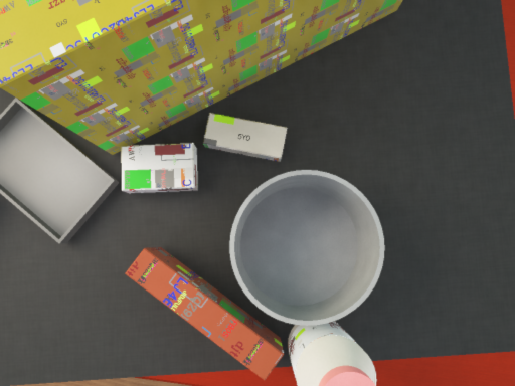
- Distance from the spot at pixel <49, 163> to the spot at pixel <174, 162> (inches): 4
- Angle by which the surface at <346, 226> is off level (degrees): 1
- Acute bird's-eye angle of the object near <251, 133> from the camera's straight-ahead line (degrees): 78
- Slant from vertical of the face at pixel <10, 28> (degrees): 90
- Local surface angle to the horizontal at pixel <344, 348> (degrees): 72
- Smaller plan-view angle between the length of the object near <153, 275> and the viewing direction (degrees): 53
